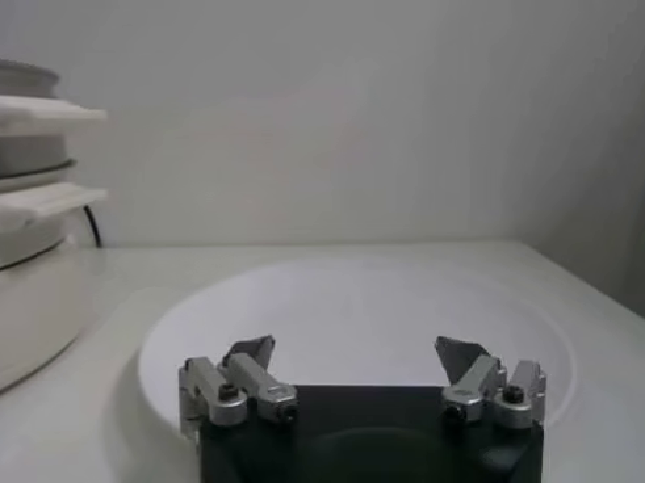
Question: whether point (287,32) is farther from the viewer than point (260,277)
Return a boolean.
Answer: True

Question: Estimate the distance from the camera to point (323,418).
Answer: About 14.3 cm.

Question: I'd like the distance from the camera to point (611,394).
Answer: About 28.6 cm.

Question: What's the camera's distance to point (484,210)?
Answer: About 63.4 cm.

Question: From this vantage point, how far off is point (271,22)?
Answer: About 55.5 cm.

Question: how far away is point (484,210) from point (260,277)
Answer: About 37.3 cm.

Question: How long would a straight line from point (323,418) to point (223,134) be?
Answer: About 51.7 cm.

